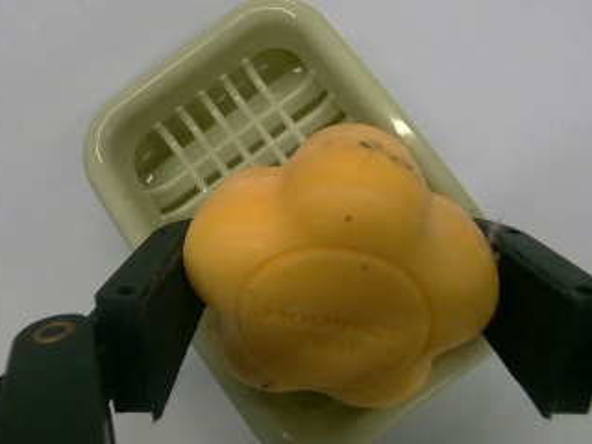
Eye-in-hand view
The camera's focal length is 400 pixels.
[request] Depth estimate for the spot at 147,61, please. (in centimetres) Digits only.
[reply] 15.3
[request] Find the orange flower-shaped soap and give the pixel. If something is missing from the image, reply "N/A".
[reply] 343,278
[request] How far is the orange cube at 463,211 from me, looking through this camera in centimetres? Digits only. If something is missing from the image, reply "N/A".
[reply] N/A
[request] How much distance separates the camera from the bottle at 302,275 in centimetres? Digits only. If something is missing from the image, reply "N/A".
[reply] N/A
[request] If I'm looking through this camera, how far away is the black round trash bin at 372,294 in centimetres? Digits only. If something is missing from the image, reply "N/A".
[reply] N/A
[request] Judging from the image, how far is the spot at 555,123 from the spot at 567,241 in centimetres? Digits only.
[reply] 4.1
